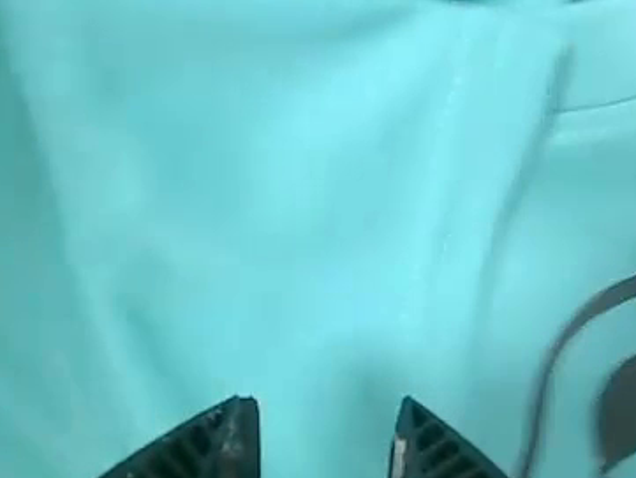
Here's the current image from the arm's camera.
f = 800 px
The scene depth at the teal shirt at 259,187 is 17.0 centimeters.
Taking depth into account, the spot at 145,374 and the teal shirt at 259,187 are 4.8 centimeters apart.
From the lens, the spot at 184,246 is about 16.9 centimeters away.
The direct distance between the spot at 184,246 and the spot at 251,18 works out to 4.9 centimeters.
In camera coordinates, the spot at 251,18 has a depth of 16.8 centimeters.
